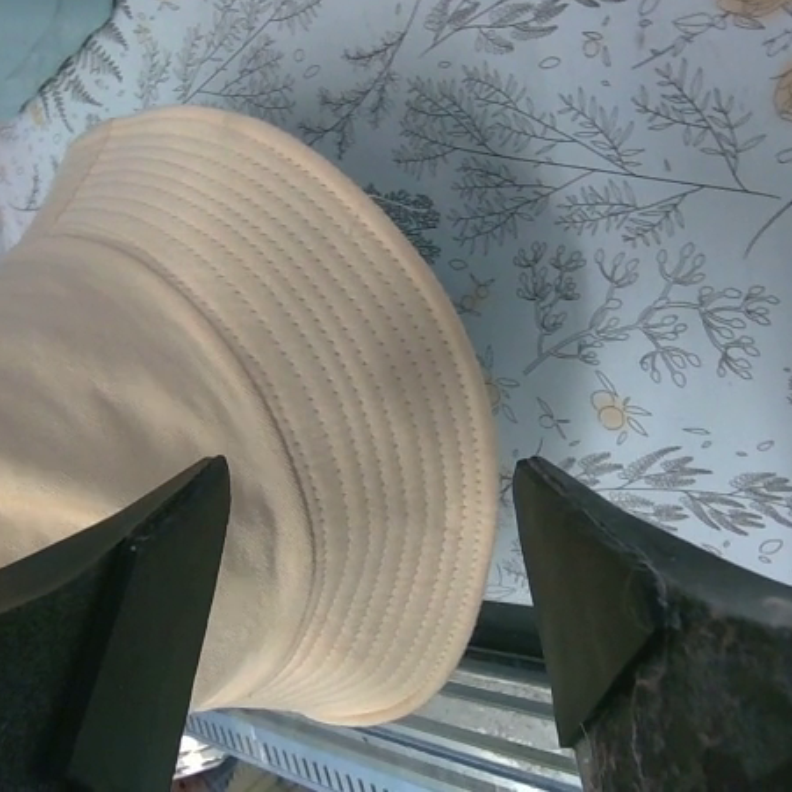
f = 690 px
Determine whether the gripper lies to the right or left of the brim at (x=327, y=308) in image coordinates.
right

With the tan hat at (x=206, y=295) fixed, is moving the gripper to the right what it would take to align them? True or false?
false

